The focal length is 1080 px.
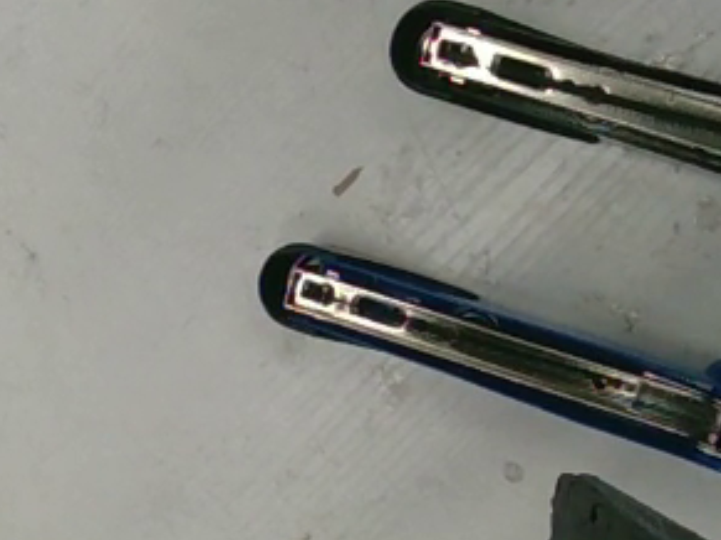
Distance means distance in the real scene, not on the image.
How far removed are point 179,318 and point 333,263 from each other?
0.072 metres

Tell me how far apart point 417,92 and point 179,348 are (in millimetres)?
125

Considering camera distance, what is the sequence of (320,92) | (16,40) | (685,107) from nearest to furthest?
(685,107), (320,92), (16,40)

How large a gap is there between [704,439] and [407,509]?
0.336ft

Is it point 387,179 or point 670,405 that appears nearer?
point 670,405

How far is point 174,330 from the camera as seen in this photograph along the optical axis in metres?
0.382

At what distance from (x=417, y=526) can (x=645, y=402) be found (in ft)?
0.303

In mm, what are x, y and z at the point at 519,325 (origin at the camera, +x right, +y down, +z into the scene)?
(47, 17, 326)

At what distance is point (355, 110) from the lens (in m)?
0.361

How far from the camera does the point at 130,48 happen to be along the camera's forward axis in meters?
0.381

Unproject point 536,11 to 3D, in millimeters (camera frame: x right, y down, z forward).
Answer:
(53, -79, 344)

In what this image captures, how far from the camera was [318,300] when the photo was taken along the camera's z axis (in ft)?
1.113

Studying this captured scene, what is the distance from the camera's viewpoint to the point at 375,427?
364 millimetres

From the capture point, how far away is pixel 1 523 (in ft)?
1.332

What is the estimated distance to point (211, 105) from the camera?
1.225 feet

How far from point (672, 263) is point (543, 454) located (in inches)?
2.84

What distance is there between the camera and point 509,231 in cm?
35.0

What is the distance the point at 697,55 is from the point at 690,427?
11.0 cm

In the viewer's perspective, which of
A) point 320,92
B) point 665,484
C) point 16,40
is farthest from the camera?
point 16,40

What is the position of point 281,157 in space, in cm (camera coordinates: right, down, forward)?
(-2.8, -3.8, 36.8)

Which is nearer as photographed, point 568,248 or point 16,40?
point 568,248

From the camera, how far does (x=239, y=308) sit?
375mm

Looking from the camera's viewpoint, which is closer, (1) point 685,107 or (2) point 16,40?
(1) point 685,107
